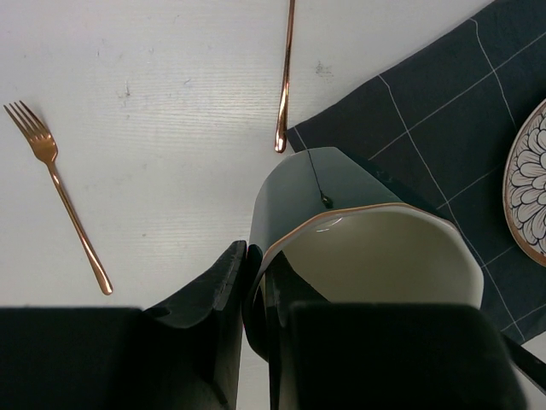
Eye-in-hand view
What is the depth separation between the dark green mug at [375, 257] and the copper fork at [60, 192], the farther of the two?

17.9cm.

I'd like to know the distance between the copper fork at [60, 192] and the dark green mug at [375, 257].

32.4cm.

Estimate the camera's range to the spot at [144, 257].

36.1cm.

